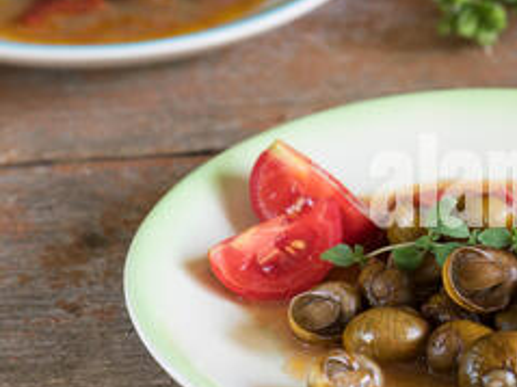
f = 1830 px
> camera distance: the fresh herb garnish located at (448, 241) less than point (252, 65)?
yes
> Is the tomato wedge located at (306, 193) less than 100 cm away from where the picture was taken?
yes
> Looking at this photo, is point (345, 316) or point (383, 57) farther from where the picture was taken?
point (383, 57)
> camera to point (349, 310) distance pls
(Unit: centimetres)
53.8
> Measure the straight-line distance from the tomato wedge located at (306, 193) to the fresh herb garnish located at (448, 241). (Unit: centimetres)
5.2
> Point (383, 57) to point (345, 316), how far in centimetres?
21.3
